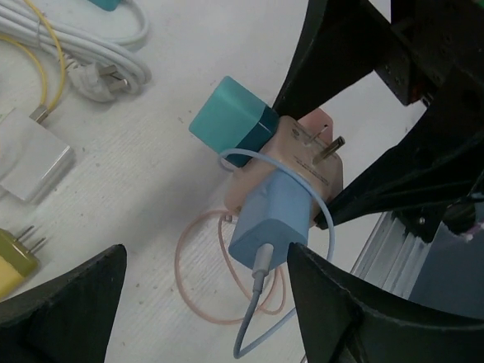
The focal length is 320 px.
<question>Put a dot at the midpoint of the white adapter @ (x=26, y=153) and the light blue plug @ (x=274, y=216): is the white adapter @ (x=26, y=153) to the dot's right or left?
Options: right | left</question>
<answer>left</answer>
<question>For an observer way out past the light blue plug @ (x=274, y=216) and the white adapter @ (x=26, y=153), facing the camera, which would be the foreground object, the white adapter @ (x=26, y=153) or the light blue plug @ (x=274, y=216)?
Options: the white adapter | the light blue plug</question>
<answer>the white adapter</answer>
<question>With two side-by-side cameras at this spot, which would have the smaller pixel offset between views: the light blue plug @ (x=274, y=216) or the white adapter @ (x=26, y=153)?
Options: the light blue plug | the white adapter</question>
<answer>the white adapter</answer>
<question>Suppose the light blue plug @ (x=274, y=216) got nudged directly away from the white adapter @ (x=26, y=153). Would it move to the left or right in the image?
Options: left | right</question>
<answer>right</answer>
